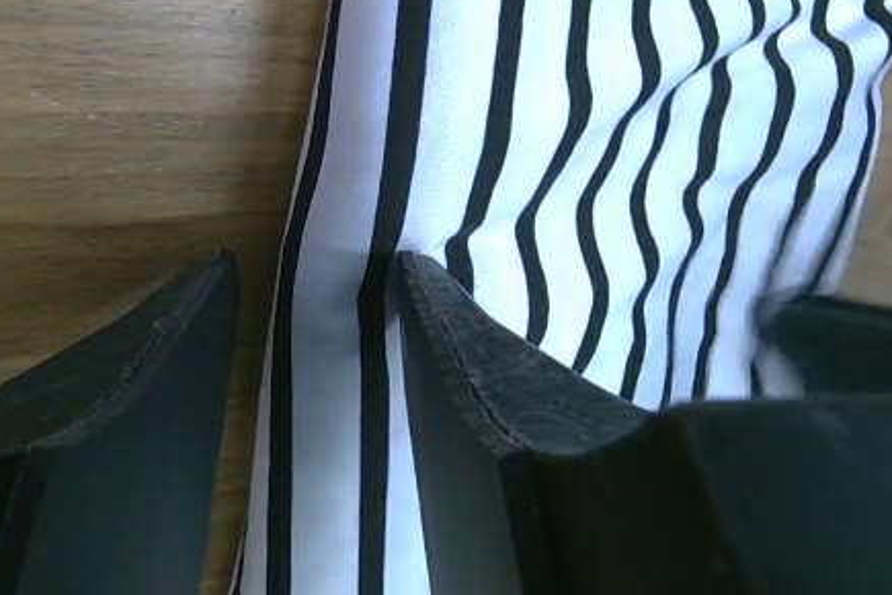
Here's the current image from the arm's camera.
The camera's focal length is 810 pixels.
Taken left-right from the claw, the striped cloth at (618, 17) is located 6.7 cm right.
Along the tool axis, the striped cloth sits beyond the tool tip by 6.1 cm.
